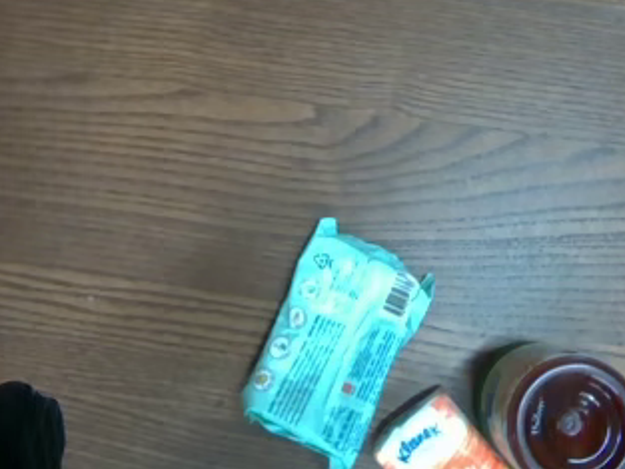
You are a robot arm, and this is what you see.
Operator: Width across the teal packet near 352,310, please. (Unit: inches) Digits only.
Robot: 2.7
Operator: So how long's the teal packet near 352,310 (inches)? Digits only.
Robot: 4.5
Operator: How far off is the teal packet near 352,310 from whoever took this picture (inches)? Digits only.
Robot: 14.4
